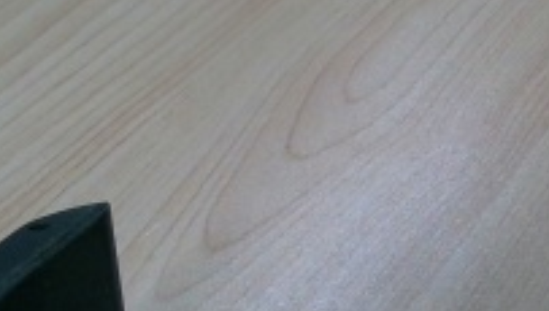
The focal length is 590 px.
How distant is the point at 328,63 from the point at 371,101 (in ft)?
0.065

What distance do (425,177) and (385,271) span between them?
2.5 centimetres

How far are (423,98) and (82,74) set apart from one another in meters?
0.104

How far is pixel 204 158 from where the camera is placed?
152mm

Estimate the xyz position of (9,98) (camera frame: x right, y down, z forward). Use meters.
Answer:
(-0.079, -0.017, 0.189)

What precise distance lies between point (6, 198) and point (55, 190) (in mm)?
14

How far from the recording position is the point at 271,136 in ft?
0.493

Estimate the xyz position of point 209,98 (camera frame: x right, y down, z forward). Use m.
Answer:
(-0.017, -0.015, 0.165)

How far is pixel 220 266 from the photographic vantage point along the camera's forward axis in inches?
5.12

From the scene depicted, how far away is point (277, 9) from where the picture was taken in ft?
0.598

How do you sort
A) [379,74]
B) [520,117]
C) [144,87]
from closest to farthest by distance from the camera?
[520,117], [379,74], [144,87]

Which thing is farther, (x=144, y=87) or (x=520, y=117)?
(x=144, y=87)

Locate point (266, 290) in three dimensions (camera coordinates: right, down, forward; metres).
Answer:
(-0.001, 0.029, 0.123)

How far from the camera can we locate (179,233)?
139 mm

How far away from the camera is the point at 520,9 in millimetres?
154

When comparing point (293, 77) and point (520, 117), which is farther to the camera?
point (293, 77)

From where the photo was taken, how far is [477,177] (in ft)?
0.412

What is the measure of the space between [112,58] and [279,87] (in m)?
0.059

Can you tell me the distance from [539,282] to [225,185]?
2.94 inches

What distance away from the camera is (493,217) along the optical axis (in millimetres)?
118

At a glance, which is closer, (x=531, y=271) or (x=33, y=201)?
(x=531, y=271)

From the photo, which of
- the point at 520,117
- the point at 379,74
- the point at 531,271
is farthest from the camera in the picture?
the point at 379,74

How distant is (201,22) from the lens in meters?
0.188
